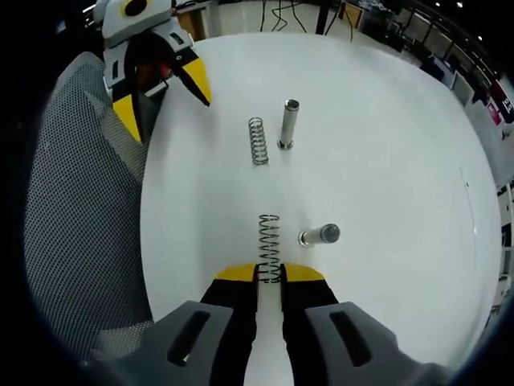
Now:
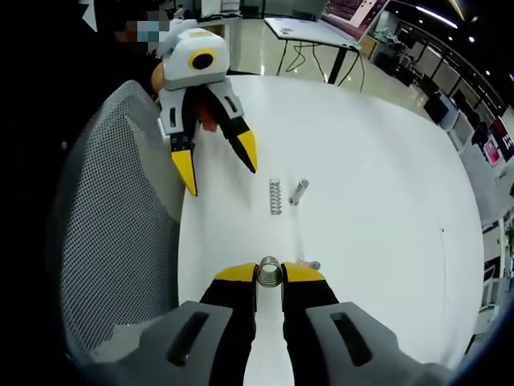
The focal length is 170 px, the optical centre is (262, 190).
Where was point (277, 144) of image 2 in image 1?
[257, 86]
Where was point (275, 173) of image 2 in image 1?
[256, 115]
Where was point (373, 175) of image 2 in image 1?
[381, 115]
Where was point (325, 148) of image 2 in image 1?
[318, 86]
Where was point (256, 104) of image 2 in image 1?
[231, 56]
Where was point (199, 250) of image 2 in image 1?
[165, 224]
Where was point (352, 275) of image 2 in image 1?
[378, 240]
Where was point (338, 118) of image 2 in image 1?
[328, 61]
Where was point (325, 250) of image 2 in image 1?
[337, 207]
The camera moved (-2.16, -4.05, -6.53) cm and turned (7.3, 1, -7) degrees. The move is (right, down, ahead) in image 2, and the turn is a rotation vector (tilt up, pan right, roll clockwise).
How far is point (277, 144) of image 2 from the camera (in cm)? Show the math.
In image 1: (257, 86)
Lens distortion: too large to triangulate
Depth ≈ 29.9 cm
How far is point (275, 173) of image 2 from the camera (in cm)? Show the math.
In image 1: (256, 115)
Lens distortion: too large to triangulate
Depth ≈ 27.2 cm
